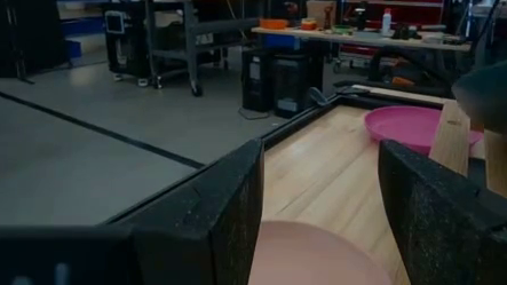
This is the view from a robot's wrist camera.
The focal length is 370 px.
Q1. What depth does the camera see the salmon plate at (309, 258) at? No need to be exact.
A1. 35 centimetres or so.

Q2. How much up or down, in tool terms, separates the jaws' aim from the salmon plate at (309, 258)? No need to be exact.
A2. Shift 21 centimetres down to line up.

